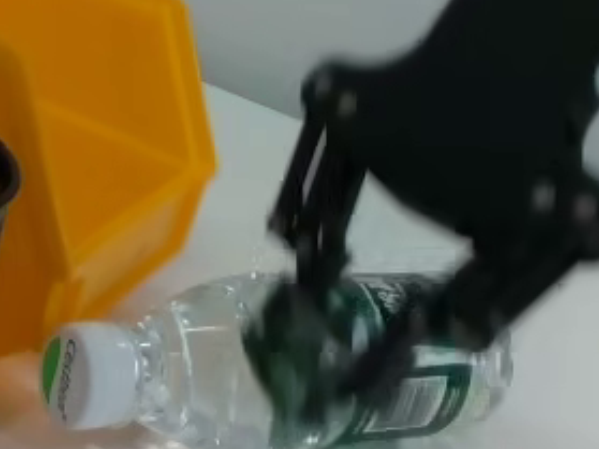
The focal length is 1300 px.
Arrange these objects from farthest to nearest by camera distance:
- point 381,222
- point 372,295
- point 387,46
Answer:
point 387,46 > point 381,222 > point 372,295

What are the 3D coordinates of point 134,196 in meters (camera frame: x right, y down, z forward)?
(-0.065, -0.011, 0.512)

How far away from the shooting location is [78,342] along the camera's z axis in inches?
15.27

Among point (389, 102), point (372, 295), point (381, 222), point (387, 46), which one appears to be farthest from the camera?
point (387, 46)

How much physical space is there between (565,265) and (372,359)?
72 millimetres

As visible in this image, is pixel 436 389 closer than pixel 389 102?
No

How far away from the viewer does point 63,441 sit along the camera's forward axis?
1.378 ft

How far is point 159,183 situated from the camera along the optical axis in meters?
0.508

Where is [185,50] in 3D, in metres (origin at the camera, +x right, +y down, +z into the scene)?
(-0.044, -0.068, 0.504)

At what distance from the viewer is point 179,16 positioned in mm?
501

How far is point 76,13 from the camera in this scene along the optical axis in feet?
1.655

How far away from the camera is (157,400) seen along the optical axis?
1.310 feet

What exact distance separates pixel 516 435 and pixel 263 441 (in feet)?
0.483

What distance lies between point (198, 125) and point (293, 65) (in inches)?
14.31

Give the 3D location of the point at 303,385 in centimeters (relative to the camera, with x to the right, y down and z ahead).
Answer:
(0.1, 4.8, 40.0)

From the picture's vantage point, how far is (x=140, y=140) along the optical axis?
0.511 m

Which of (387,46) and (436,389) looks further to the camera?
(387,46)

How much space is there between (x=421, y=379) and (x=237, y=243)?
0.189 metres

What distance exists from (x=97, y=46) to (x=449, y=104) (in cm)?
19.6

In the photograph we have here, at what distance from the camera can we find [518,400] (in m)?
0.561

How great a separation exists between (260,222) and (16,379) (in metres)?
0.224

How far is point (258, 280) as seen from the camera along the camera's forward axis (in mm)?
431
